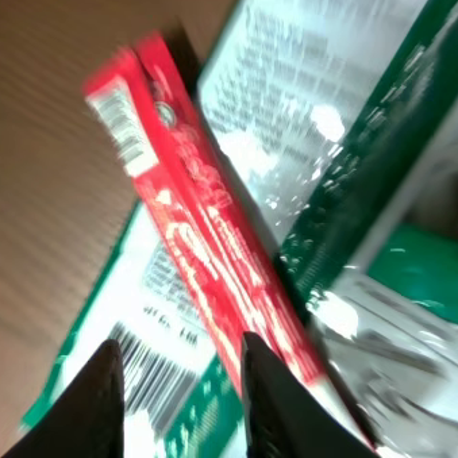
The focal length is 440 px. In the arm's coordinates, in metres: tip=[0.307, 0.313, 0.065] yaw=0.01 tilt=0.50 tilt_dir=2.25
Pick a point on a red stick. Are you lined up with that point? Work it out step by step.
Red stick: pixel (201, 227)
Spot straight below the gripper: (218, 317)
Gap right in the picture ~ -0.006 m
Gap up in the picture ~ 0.028 m
Picture right, in the arm's axes = (cos(yaw), sin(yaw)) = (cos(0.01), sin(0.01)) = (1.000, 0.010)
Picture up, in the arm's axes = (-sin(yaw), cos(yaw)) = (-0.010, 1.000)
Move = gap right * picture right + gap up * picture up = -0.006 * (1.000, 0.010) + 0.028 * (-0.010, 1.000) = (-0.006, 0.028) m
Goal = tip + move = (0.307, 0.313) + (-0.006, 0.028) = (0.301, 0.341) m
Length of the move = sqrt((-0.006)**2 + 0.028**2) = 0.029 m
Lined up (within 0.02 m)? 0.029 >= 0.02, so no
